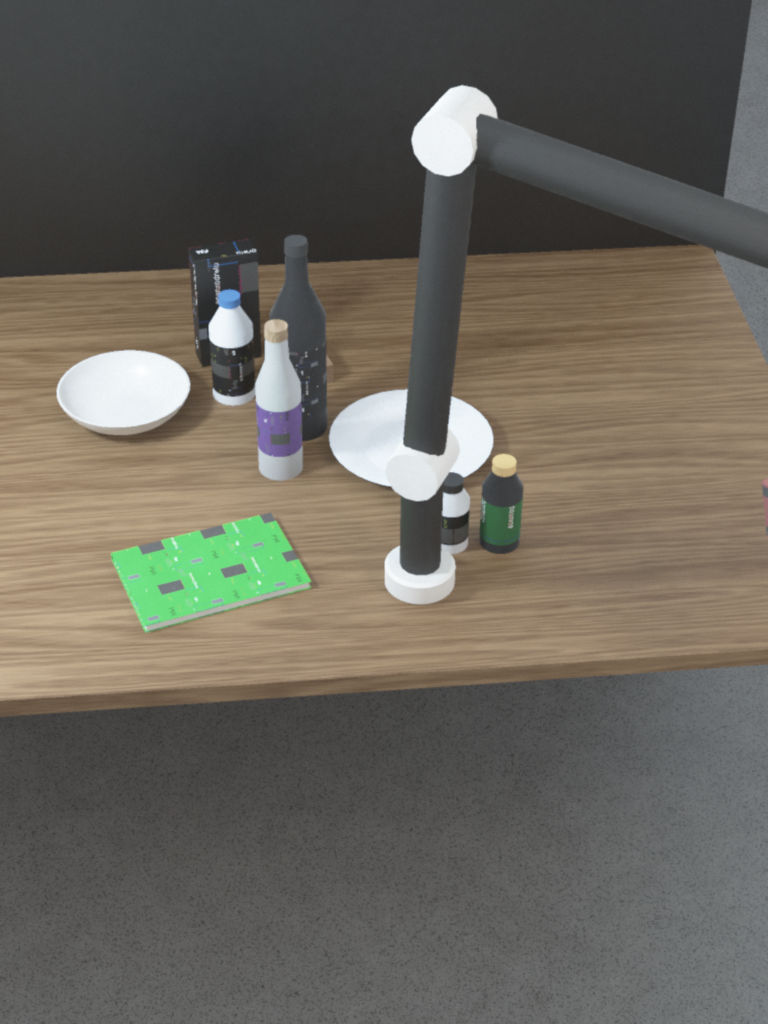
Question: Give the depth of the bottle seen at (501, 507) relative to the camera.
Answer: ~229cm

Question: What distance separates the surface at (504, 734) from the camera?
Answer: ~311cm

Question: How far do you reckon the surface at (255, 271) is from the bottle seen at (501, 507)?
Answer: ~56cm

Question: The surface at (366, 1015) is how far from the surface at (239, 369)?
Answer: ~97cm

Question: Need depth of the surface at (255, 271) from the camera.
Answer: ~258cm

